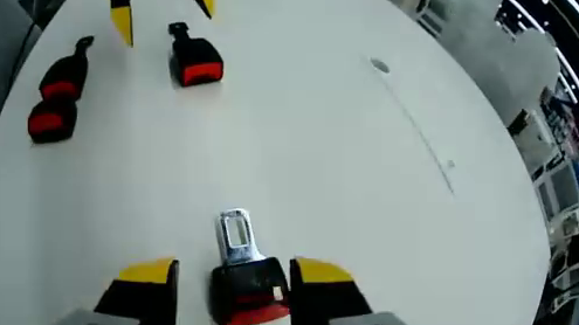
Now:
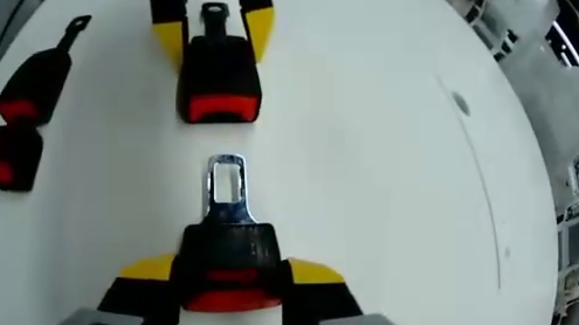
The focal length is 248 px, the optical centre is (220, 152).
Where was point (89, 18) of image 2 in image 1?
[92, 38]
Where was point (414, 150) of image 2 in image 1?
[334, 92]
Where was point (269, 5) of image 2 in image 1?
moved
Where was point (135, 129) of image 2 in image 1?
[143, 95]
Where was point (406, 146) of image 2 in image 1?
[327, 90]
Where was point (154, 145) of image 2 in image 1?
[157, 101]
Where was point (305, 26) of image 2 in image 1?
[247, 29]
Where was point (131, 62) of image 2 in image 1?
[132, 61]
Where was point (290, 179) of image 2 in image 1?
[243, 110]
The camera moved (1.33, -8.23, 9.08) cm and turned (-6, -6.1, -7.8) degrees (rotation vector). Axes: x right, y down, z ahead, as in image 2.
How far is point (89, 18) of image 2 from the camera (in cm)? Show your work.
Match in image 1: (92, 38)
Lens distortion: too large to triangulate
Depth ≈ 22.8 cm
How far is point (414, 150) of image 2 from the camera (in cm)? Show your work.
Match in image 1: (334, 92)
Lens distortion: too large to triangulate
Depth ≈ 17.4 cm
